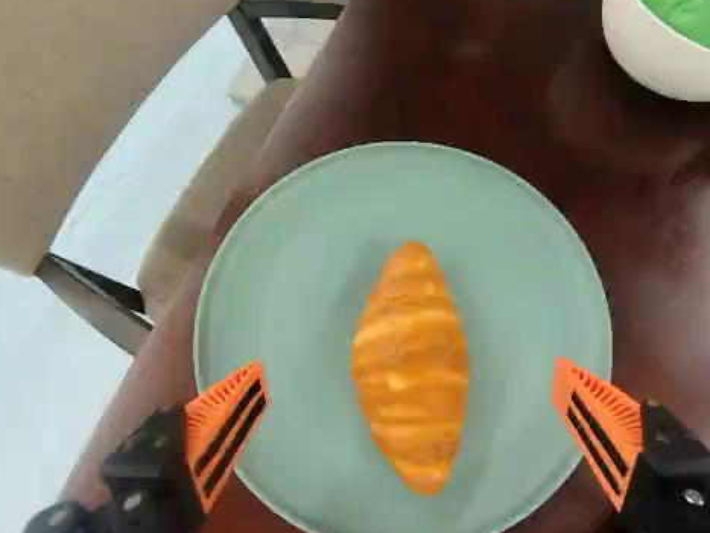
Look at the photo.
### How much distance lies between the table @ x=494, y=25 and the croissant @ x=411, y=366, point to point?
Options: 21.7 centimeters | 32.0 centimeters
32.0 centimeters

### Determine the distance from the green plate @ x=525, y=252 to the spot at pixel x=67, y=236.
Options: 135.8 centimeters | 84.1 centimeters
135.8 centimeters

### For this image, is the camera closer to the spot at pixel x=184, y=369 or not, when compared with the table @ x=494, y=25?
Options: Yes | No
Yes

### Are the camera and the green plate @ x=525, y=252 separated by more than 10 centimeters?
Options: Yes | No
Yes

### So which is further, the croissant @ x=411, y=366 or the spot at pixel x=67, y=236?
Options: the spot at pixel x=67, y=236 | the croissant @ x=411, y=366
the spot at pixel x=67, y=236

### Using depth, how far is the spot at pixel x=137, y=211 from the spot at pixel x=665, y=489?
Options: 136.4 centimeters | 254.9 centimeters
136.4 centimeters

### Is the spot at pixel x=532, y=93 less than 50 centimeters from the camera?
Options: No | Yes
Yes

